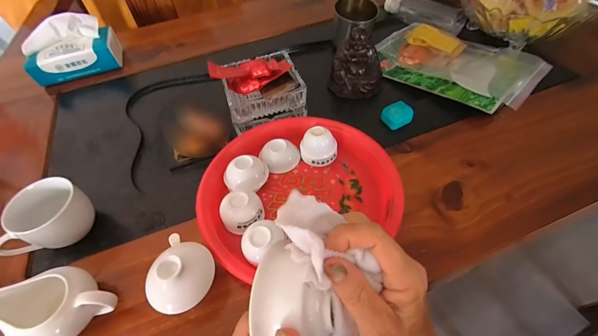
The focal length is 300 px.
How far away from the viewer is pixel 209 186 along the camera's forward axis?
39.3 centimetres

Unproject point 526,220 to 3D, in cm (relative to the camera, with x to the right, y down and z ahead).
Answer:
(29.0, 6.7, 37.7)

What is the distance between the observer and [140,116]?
21.01 inches

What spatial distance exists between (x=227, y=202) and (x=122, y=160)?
0.23 metres

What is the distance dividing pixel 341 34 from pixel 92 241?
0.55m

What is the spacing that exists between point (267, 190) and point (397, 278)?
0.24 metres

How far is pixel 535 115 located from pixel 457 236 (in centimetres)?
25.5

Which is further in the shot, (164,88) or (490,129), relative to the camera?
(164,88)

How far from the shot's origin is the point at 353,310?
19.3cm

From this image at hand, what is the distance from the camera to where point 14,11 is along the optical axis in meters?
1.25

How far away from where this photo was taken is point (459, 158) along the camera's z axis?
1.404ft

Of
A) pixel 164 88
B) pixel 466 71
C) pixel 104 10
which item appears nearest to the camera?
pixel 466 71

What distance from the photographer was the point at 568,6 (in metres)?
0.45

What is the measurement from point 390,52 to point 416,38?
7.7 cm

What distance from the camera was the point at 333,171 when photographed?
1.396ft

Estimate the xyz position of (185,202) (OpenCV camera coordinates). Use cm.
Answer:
(-16.1, 4.8, 41.8)

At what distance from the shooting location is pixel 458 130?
45.3 cm

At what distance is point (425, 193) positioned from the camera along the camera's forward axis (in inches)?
15.44

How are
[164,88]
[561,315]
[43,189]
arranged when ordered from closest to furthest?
[43,189] < [164,88] < [561,315]

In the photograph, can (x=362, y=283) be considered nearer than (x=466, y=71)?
Yes

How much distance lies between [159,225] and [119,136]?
20.9 cm

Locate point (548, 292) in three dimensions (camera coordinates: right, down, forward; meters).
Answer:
(0.792, 0.395, 0.939)
